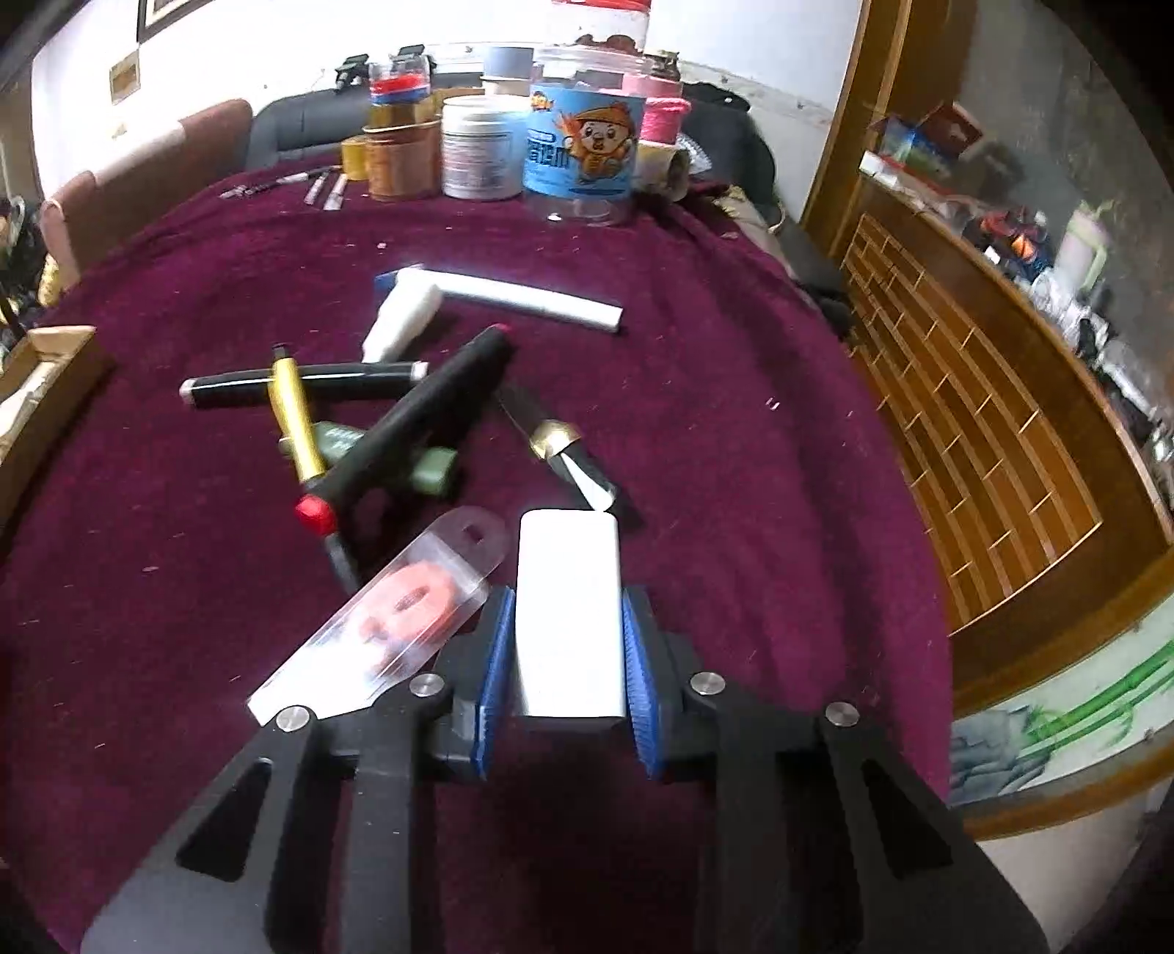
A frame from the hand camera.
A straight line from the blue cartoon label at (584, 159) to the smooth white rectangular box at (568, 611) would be 34.7 cm long.
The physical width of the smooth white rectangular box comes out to 2.8 cm.
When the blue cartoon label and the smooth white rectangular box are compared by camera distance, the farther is the blue cartoon label.
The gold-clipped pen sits 16.6 cm from the camera.
